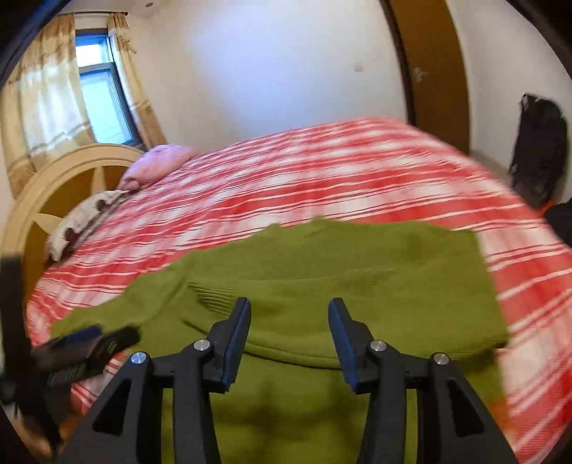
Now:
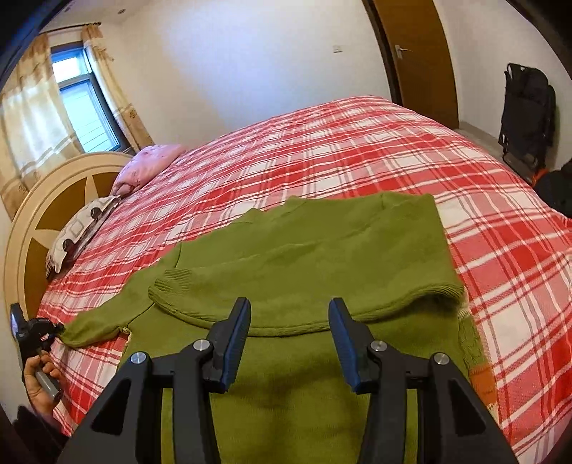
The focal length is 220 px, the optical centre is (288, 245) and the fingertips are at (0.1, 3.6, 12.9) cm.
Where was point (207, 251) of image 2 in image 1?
[225, 264]
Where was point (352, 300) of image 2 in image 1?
[380, 335]
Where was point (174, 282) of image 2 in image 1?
[187, 294]
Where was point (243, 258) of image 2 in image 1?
[267, 277]
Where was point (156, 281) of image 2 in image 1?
[164, 289]
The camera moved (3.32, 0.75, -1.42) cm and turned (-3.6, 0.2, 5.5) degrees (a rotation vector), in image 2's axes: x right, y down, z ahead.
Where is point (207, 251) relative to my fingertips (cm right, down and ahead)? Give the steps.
In image 1: (225, 264)
Lens distortion: too large to triangulate
Estimated depth: about 32.3 cm
Right of the camera: about -12.4 cm
Down from the camera: about 0.9 cm
From the fingertips = (right, down, depth) - fingertips = (-12.4, 0.9, 32.3) - (0.1, 3.6, 12.9) = (-12.5, -2.7, 19.4) cm
Would the fingertips close on that exact spot? no
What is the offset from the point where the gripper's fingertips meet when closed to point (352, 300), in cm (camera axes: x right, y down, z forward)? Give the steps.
In image 1: (380, 335)
Lens distortion: too large to triangulate
Estimated depth: about 17.6 cm
Right of the camera: about 5.4 cm
Down from the camera: about 4.6 cm
From the fingertips = (right, down, depth) - fingertips = (5.4, 4.6, 17.6) - (0.1, 3.6, 12.9) = (5.3, 1.0, 4.7) cm
Would the fingertips close on that exact spot? no
